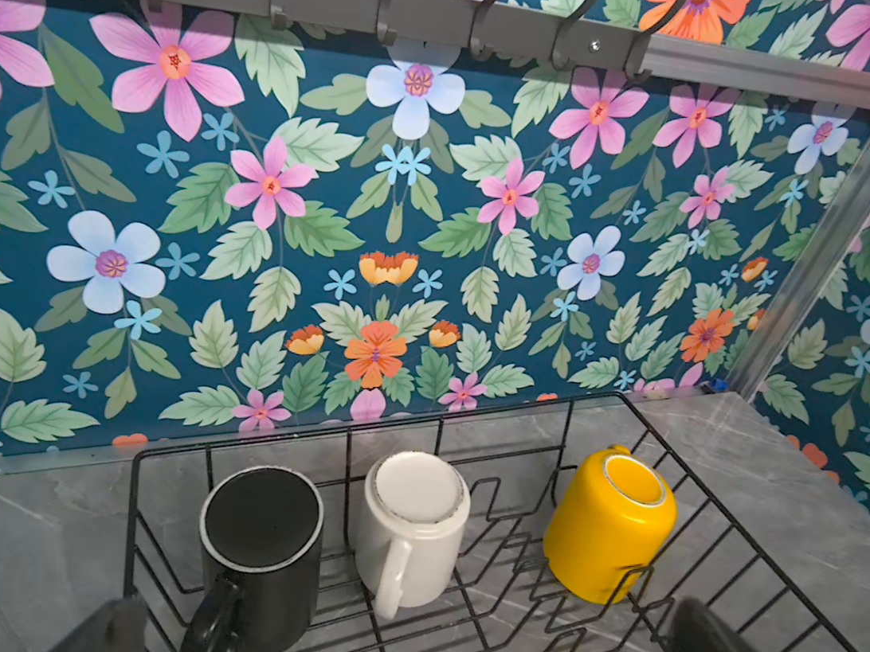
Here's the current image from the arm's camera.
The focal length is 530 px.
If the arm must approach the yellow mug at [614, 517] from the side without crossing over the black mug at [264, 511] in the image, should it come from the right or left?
right

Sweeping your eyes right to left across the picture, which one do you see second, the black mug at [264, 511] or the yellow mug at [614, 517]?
the black mug

